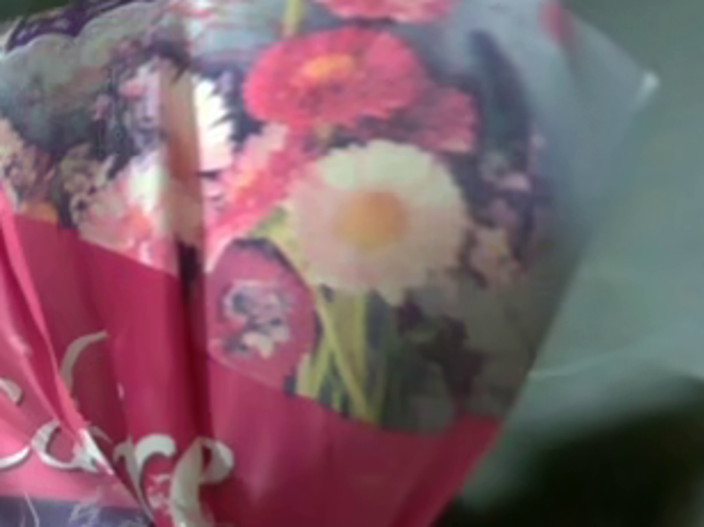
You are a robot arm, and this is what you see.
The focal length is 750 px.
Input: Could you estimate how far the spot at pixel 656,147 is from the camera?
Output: approx. 141mm
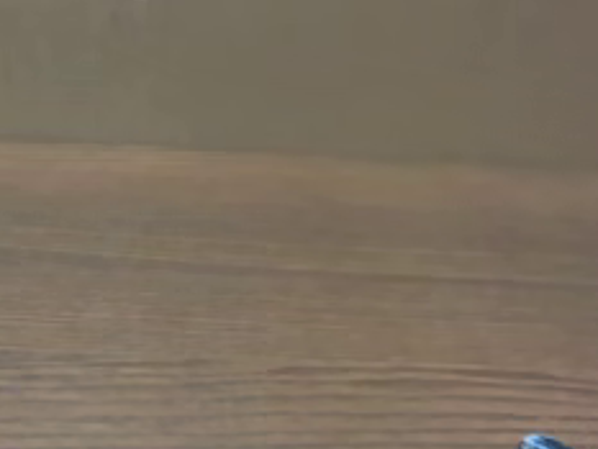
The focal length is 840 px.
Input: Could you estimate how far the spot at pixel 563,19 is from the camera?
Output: approx. 630mm
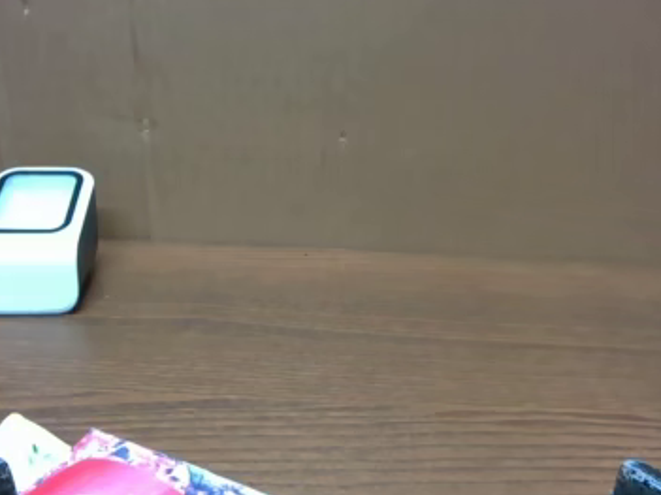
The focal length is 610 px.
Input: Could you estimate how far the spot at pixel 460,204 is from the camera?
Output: approx. 613mm
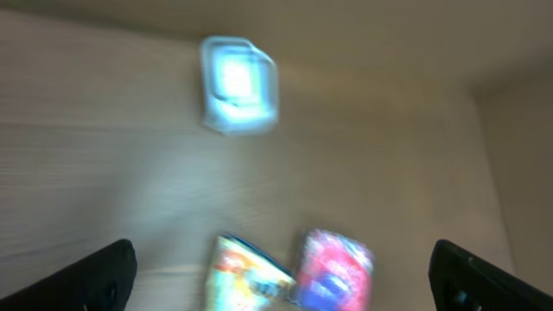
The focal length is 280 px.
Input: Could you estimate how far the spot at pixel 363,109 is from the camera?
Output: approx. 632mm
